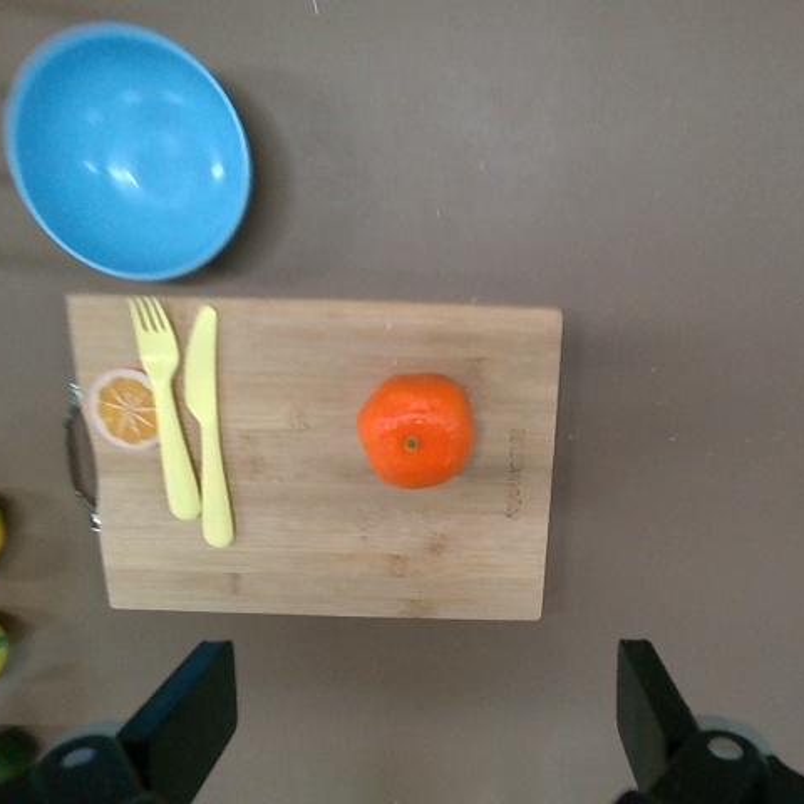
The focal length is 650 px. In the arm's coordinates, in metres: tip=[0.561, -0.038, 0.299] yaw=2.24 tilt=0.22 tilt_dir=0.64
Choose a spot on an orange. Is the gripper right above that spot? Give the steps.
Orange: pixel (417, 427)
Where the gripper would land: (455, 376)
Offset right in the image ≈ -0.022 m
Offset up in the image ≈ -0.020 m
Image right, in the arm's axes = (cos(yaw), sin(yaw)) = (cos(2.24), sin(2.24)) = (-0.620, 0.784)
Image up, in the arm's axes = (-sin(yaw), cos(yaw)) = (-0.784, -0.620)
Move = offset right · image right + offset up · image up = -0.022 · (-0.620, 0.784) + (-0.020) · (-0.784, -0.620) = (0.029, -0.005) m
New position = tip + move = (0.561, -0.038) + (0.029, -0.005) = (0.590, -0.043) m
Distance to move = √(0.029² + (-0.005)²) = 0.029 m
Lined up (within 0.02 m)? 0.029 ≥ 0.02, so no
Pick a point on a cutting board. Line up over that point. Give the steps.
Cutting board: pixel (342, 543)
Where the gripper would land: (455, 376)
Offset right in the image ≈ -0.086 m
Offset up in the image ≈ -0.127 m
Image right, in the arm's axes = (cos(yaw), sin(yaw)) = (cos(2.24), sin(2.24)) = (-0.620, 0.784)
Image up, in the arm's axes = (-sin(yaw), cos(yaw)) = (-0.784, -0.620)
Move = offset right · image right + offset up · image up = -0.086 · (-0.620, 0.784) + (-0.127) · (-0.784, -0.620) = (0.153, 0.011) m
New position = tip + move = (0.561, -0.038) + (0.153, 0.011) = (0.714, -0.027) m
Distance to move = √(0.153² + 0.011²) = 0.153 m
Lined up already (within 0.02 m)? 0.153 ≥ 0.02, so no
